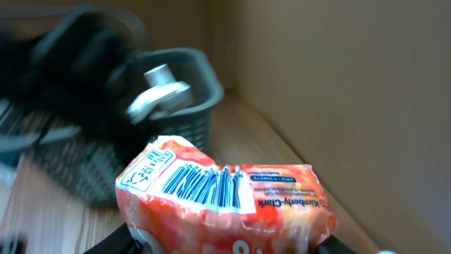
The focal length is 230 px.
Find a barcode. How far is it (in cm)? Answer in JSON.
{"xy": [207, 187], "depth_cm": 6.7}
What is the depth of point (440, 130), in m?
0.353
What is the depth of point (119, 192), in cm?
6.7
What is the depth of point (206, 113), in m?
0.453
